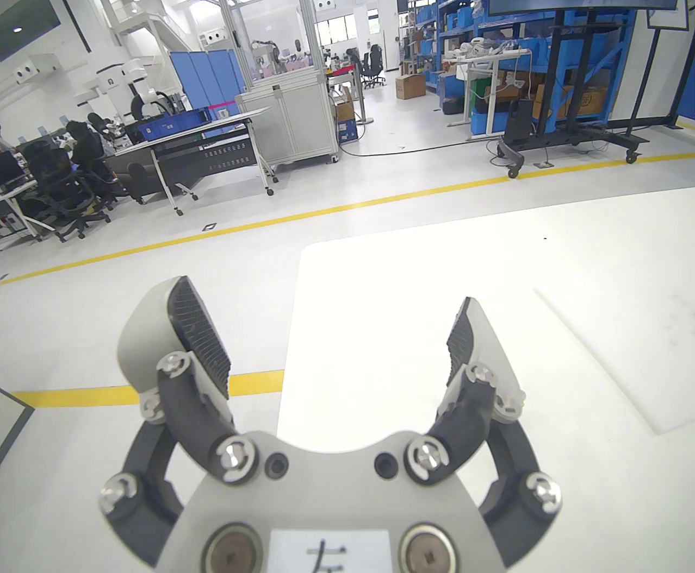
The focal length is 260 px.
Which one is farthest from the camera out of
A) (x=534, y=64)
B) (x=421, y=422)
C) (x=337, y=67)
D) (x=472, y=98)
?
(x=337, y=67)

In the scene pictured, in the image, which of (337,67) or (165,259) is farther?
(337,67)

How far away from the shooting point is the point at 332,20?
5153 millimetres

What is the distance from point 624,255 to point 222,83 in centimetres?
578.3

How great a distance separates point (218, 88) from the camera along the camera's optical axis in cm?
424.0

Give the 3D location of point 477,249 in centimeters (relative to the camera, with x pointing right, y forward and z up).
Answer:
(20.7, 41.8, 5.9)

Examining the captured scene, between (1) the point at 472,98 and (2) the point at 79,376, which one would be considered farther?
(1) the point at 472,98

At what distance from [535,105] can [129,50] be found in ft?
19.805

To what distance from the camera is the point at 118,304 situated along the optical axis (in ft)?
5.764

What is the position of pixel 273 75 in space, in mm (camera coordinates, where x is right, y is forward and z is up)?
(-768, 2585, 2193)

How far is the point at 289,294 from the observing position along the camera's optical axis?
150.2 centimetres

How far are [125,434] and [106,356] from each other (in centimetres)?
60.1

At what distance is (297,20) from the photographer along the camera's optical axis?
2.461 m

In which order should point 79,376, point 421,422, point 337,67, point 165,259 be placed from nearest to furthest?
point 421,422 → point 79,376 → point 165,259 → point 337,67

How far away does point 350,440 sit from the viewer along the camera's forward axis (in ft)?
0.840

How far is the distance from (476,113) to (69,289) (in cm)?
416.4

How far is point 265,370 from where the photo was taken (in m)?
1.183

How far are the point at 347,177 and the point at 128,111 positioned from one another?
295.7 centimetres

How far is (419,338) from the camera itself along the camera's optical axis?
1.062 feet

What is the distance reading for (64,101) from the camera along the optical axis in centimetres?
354.3

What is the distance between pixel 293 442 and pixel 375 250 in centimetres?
31.4

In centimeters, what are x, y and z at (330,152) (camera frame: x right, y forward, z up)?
(-19.2, 290.4, 150.5)

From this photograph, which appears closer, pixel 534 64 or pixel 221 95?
pixel 534 64
